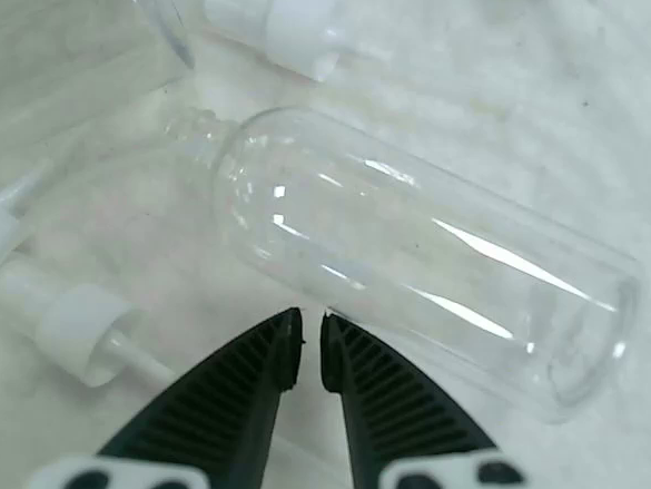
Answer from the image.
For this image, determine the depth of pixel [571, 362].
5 in.
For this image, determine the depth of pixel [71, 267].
6 in.
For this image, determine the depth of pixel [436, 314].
6 in.
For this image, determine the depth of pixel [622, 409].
5 in.
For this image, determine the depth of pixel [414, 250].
6 in.
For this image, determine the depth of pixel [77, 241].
6 in.
